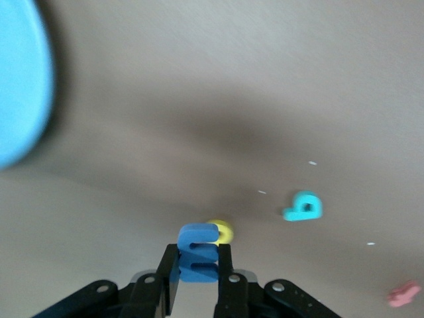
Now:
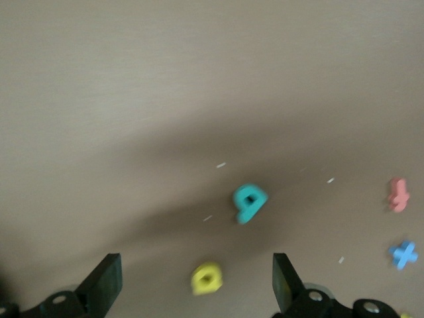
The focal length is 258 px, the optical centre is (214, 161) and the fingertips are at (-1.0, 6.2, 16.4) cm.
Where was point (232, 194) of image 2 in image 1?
[297, 191]
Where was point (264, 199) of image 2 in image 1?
[316, 215]
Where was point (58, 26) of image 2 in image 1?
out of view
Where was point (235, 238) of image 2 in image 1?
[266, 224]
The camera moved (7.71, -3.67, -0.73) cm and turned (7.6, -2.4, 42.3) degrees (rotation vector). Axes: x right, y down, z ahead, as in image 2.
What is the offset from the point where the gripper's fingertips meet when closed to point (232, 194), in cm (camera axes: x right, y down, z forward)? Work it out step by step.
In image 1: (297, 191)
Lens distortion: small
Corrected for the turn = (297, 191) rotated by (-7.6, 2.4, -42.3) degrees = (320, 154)
Shift in x = 320 - 232 = 88 px
Pixels from centre = 320 - 214 = 106 px
Depth = (focal length × move right - pixels from centre × move ahead) / shift = (258 × 7.71 - 106 × (-0.73)) / 88 = (1989.18 - (-77.38)) / 88 = 2066.56 / 88 = 23.5 cm
Right of the camera = (x - centre x) × depth / focal length = (232 - 214) × 23.5 / 258 = 1.6 cm
Down from the camera = (y - centre y) × depth / focal length = (194 - 161) × 23.5 / 258 = 3.0 cm
From the fingertips = (right, down, depth) - fingertips = (1.6, 3.0, 23.5) - (-1.0, 6.2, 16.4) = (2.6, -3.2, 7.1) cm
Would the fingertips close on that exact spot? no
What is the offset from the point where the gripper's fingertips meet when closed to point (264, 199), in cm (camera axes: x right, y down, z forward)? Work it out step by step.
In image 1: (316, 215)
Lens distortion: small
Corrected for the turn = (316, 215) rotated by (-7.6, 2.4, -42.3) degrees = (352, 159)
Shift in x = 352 - 264 = 88 px
Pixels from centre = 352 - 214 = 138 px
Depth = (focal length × move right - pixels from centre × move ahead) / shift = (258 × 7.71 - 138 × (-0.73)) / 88 = (1989.18 - (-100.74)) / 88 = 2089.92 / 88 = 23.7 cm
Right of the camera = (x - centre x) × depth / focal length = (264 - 214) × 23.7 / 258 = 4.6 cm
Down from the camera = (y - centre y) × depth / focal length = (199 - 161) × 23.7 / 258 = 3.5 cm
From the fingertips = (right, down, depth) - fingertips = (4.6, 3.5, 23.7) - (-1.0, 6.2, 16.4) = (5.6, -2.7, 7.3) cm
Would the fingertips close on that exact spot? no
